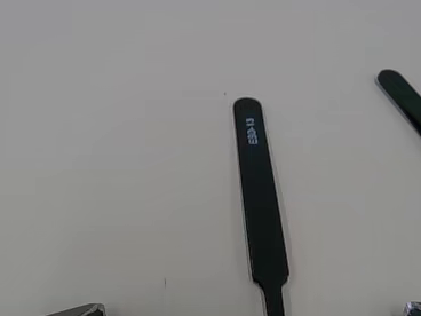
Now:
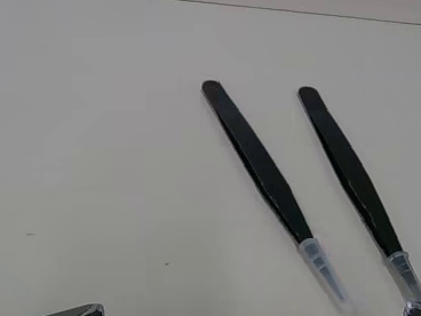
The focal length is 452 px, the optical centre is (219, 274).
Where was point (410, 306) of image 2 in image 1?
on the gripper
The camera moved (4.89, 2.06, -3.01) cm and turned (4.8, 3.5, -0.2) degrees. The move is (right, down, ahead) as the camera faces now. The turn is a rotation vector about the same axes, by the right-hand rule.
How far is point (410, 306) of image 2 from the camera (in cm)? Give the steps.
Same point in image 1: it moves with the camera, so can't triangulate
Depth ≈ 10.0 cm
